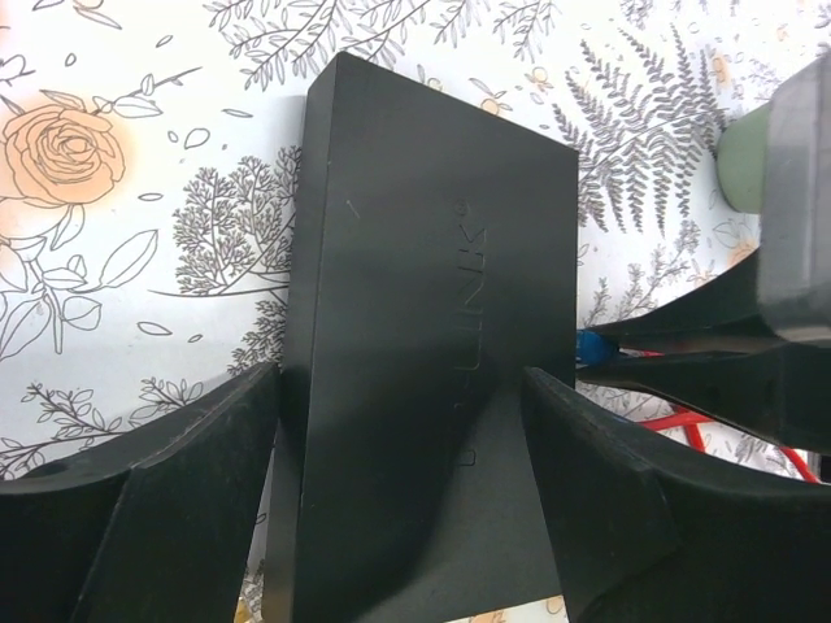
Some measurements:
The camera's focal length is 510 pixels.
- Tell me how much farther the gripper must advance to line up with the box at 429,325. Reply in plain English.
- Still 0.4in.
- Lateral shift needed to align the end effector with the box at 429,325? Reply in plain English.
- Close to 0.3in to the right.
